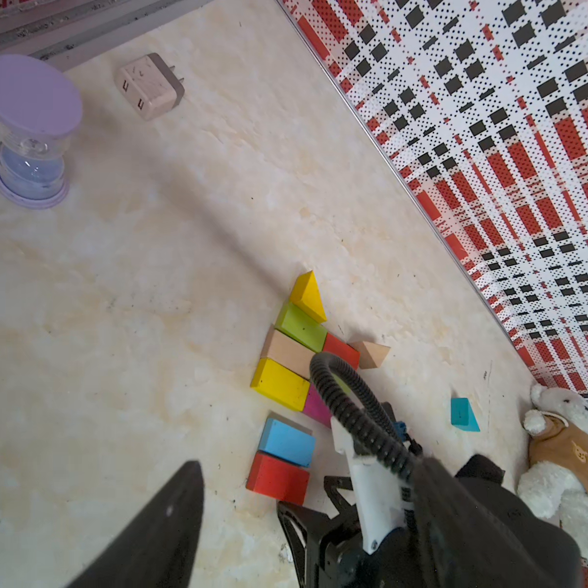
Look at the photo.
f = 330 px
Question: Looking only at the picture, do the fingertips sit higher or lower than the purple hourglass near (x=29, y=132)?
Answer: Lower

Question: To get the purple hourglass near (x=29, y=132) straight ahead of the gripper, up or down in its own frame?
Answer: Up

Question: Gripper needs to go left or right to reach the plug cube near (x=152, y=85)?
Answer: Left

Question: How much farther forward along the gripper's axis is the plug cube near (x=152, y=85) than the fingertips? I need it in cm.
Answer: 29.0 centimeters

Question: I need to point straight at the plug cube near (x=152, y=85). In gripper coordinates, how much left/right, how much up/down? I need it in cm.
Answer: Left 14.4 centimeters; up 10.8 centimeters

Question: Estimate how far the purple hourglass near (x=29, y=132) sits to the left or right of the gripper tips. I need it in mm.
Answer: Left 150 millimeters

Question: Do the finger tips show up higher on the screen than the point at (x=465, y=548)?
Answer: Yes

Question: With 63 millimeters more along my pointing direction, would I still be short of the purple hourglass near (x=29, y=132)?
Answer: Yes

